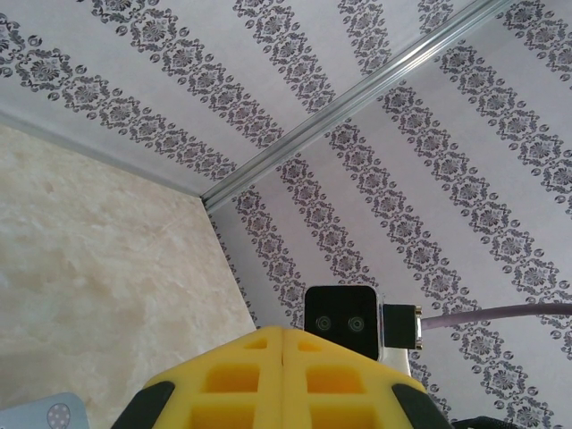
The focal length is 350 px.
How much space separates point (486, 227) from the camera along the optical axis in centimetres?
63.0

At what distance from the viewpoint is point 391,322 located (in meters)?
0.181

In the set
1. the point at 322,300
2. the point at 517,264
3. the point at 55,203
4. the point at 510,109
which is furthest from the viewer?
the point at 510,109

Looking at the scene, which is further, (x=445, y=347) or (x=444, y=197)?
(x=444, y=197)

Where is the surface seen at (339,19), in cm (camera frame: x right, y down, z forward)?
(9.9, -33.3, 58.6)

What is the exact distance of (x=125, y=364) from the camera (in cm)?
38.8

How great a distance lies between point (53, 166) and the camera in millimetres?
460

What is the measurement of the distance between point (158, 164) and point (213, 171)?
13.7 cm

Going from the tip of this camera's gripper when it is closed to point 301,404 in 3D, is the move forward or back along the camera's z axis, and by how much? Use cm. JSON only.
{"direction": "back", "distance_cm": 3.6}

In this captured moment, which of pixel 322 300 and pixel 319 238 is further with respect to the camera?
pixel 319 238

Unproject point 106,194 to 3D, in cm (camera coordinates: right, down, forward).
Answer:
(-26.0, -3.5, 52.4)

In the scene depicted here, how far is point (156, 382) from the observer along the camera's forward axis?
0.209ft

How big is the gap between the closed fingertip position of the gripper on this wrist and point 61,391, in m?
0.323

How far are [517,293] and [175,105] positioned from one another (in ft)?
2.168

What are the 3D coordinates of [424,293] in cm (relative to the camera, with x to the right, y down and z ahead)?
(26.9, 14.2, 65.1)

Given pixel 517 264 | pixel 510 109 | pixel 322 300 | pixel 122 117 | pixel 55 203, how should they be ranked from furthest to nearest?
1. pixel 510 109
2. pixel 517 264
3. pixel 122 117
4. pixel 55 203
5. pixel 322 300

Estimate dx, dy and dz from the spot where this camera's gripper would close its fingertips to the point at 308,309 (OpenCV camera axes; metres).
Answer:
(0.015, 0.016, 0.100)

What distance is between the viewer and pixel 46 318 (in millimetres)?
340

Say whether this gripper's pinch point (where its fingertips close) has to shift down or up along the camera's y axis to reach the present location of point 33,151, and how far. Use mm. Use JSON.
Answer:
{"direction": "up", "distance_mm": 119}

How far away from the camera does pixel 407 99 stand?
28.73 inches

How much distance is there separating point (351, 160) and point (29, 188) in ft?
1.886

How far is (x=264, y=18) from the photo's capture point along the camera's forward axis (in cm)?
52.1

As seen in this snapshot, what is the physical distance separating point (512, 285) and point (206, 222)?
591mm

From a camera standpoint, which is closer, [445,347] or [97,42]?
[97,42]

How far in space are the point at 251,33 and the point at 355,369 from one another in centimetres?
56.2

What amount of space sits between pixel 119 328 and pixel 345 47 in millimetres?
591

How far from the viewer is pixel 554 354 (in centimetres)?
56.0
